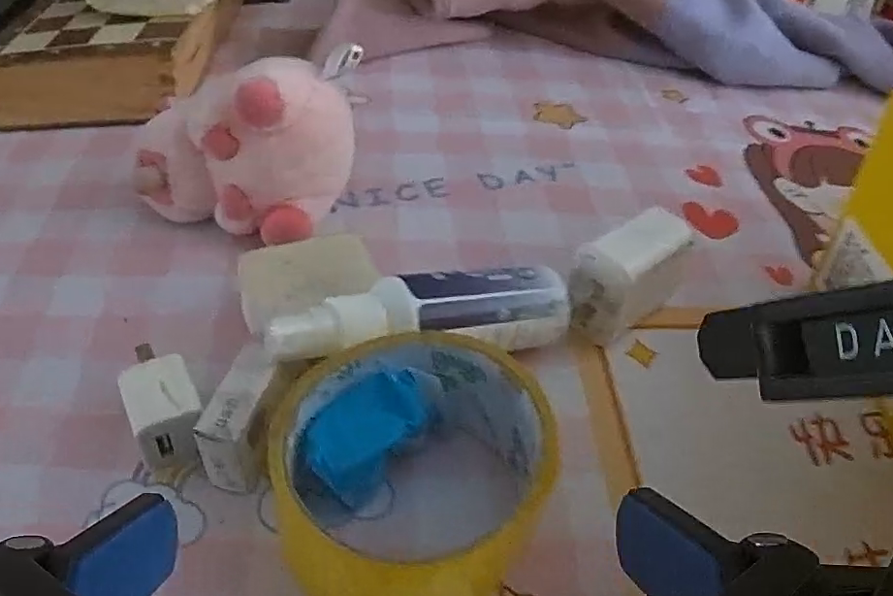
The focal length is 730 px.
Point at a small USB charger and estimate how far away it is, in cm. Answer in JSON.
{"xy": [159, 417], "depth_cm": 22.6}
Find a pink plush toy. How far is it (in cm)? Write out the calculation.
Location: (259, 150)
Edges: (227, 232), (265, 57)
Span in the image = sqrt((265 - 227)**2 + (232 - 57)**2) = 179 px
Real span ~ 7.9 cm
Distance from the camera = focal length * real span / span in the image = 730 * 7.9 / 179 = 32.2 cm
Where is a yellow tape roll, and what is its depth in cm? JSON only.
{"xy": [414, 480], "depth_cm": 24.3}
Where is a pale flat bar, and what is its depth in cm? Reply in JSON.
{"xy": [307, 277], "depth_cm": 27.6}
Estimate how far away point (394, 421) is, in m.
0.22
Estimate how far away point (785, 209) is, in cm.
38.5
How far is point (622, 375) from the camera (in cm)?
28.4
